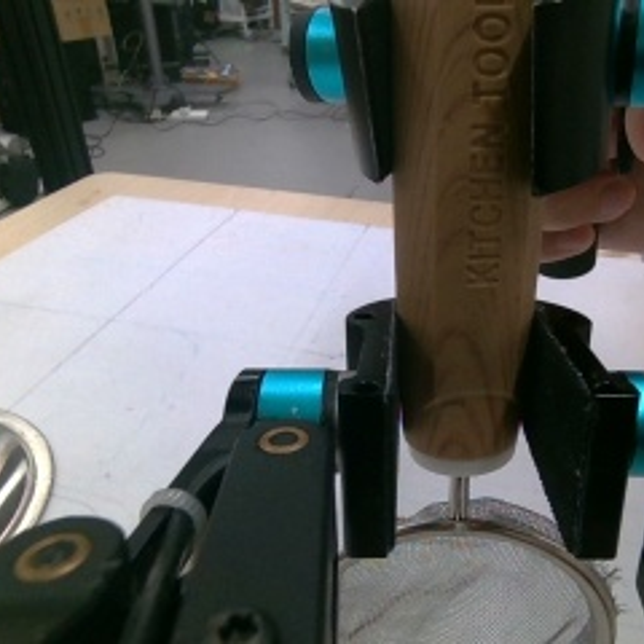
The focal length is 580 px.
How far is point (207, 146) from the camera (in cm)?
277.8
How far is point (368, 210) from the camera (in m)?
0.592
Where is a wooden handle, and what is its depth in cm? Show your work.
Pixel: (465, 218)
Endpoints: (395, 237), (538, 237)
Apparent size = 538 − 395 = 143 px
True size ≈ 2.2 cm
Depth = focal length × true size ÷ apparent size = 580 × 2.2 ÷ 143 = 8.9 cm
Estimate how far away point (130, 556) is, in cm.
5.6
